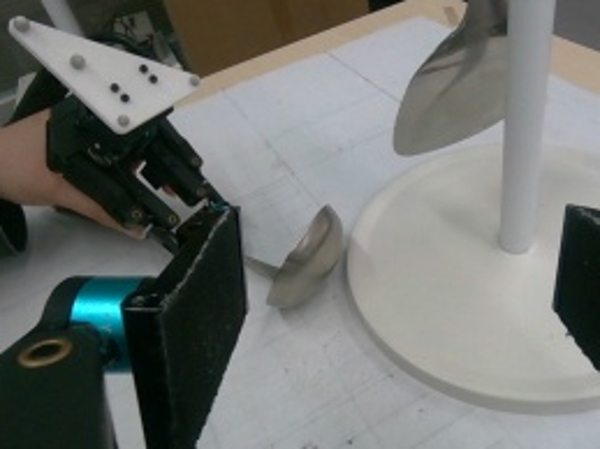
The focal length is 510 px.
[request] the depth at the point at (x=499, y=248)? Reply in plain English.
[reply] The point at (x=499, y=248) is at a depth of 0.296 m.
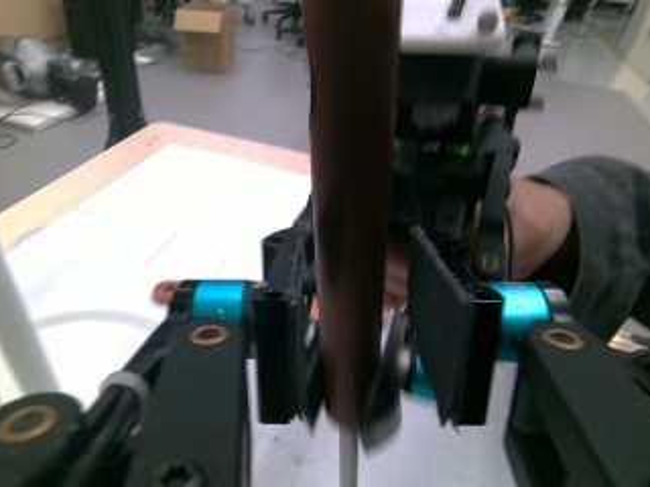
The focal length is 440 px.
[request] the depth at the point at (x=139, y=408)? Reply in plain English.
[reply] The point at (x=139, y=408) is at a depth of 0.064 m.
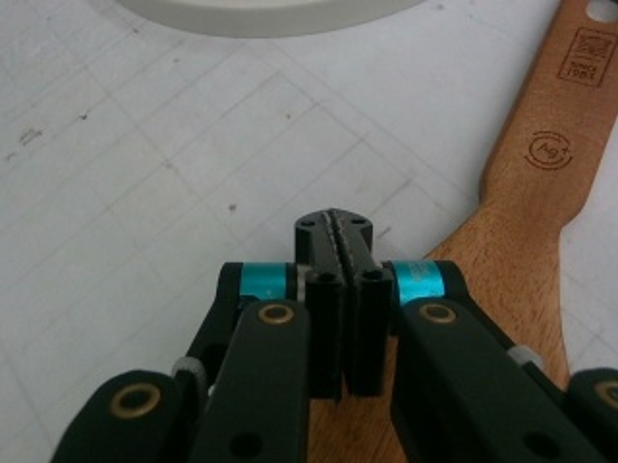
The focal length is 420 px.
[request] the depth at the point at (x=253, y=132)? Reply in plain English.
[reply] The point at (x=253, y=132) is at a depth of 0.133 m.
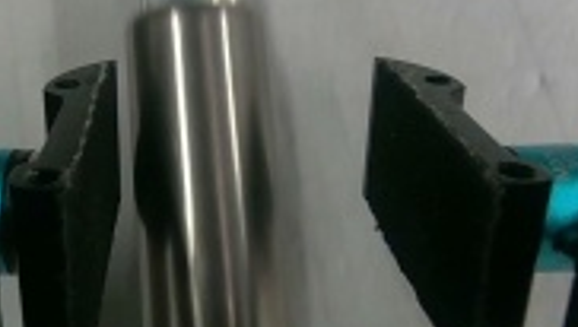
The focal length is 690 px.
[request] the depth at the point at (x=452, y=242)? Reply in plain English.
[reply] The point at (x=452, y=242) is at a depth of 0.080 m.
